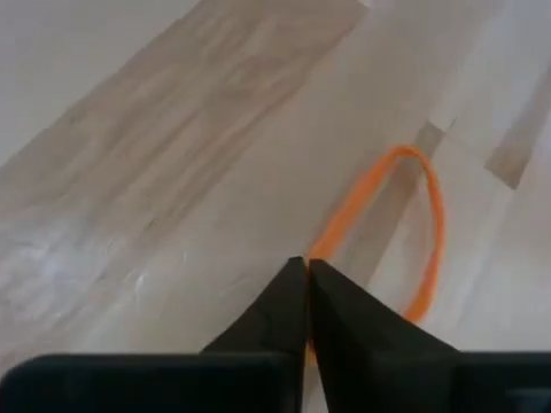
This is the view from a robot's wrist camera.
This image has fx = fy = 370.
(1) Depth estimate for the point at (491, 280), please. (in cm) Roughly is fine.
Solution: 11cm
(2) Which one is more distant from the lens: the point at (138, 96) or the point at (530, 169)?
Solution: The point at (530, 169)
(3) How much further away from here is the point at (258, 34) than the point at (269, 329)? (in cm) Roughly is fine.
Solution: 5cm
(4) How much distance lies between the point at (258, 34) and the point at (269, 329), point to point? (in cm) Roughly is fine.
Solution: 9cm
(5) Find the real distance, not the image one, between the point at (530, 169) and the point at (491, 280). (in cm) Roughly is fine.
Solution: 4cm
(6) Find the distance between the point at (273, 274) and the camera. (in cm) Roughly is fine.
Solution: 10cm
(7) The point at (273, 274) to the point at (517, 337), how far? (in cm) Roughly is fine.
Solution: 8cm
